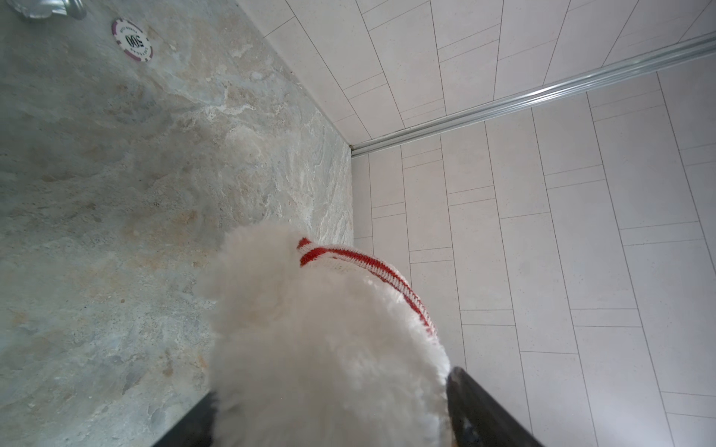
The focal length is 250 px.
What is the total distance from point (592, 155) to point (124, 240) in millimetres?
978

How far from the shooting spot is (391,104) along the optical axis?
75.2 centimetres

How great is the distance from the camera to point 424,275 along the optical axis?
2.561 ft

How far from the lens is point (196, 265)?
338 mm

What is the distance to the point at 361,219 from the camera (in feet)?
2.978

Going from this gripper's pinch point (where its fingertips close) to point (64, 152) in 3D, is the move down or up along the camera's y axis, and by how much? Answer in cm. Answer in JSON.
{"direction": "up", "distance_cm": 12.8}

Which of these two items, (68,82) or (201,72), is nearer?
(68,82)

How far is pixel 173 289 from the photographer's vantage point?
1.016ft

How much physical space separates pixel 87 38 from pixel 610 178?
1.003 meters

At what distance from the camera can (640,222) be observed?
587 millimetres

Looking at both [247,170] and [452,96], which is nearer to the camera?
[247,170]

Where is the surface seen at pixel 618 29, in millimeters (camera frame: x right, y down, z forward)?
(600, -429, 551)

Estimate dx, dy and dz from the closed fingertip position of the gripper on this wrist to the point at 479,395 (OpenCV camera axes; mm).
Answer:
(41, -7, -20)

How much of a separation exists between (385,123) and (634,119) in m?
0.627

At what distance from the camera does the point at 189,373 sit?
0.315 metres

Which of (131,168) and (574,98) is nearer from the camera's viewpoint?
(131,168)

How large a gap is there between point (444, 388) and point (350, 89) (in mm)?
752

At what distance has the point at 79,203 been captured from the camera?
24.1 centimetres

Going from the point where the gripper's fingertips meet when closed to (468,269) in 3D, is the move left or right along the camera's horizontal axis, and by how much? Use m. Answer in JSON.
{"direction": "right", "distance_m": 0.361}

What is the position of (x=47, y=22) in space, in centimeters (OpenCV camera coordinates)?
(-28.1, -19.3, 23.7)

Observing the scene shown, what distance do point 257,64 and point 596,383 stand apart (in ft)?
3.244

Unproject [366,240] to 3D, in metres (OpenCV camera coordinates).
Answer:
(0.072, 0.008, 0.885)

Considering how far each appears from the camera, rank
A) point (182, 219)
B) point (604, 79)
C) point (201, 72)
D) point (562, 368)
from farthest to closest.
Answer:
point (604, 79)
point (562, 368)
point (201, 72)
point (182, 219)

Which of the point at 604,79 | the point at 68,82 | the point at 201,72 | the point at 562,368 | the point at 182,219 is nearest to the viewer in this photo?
the point at 68,82

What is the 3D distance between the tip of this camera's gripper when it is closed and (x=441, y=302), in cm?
72.5

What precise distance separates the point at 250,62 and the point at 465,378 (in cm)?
57.8

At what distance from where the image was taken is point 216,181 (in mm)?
381
